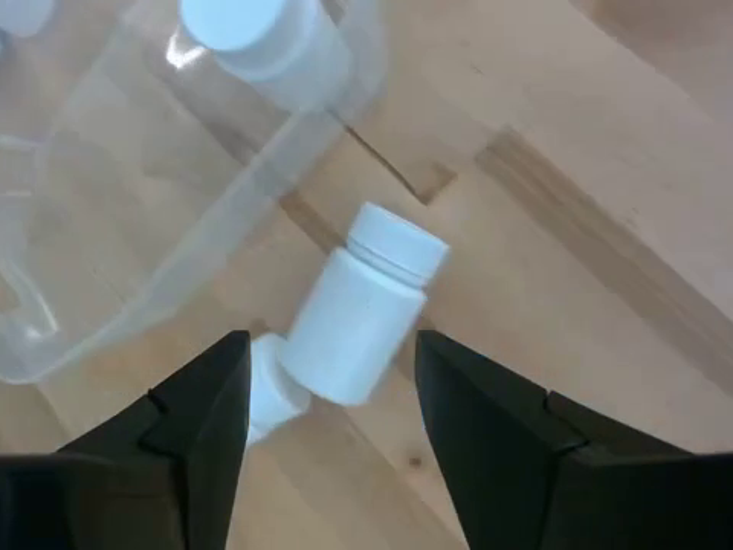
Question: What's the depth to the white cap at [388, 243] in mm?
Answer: 173 mm

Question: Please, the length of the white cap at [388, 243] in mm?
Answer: 34 mm

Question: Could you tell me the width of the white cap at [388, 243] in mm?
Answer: 19 mm

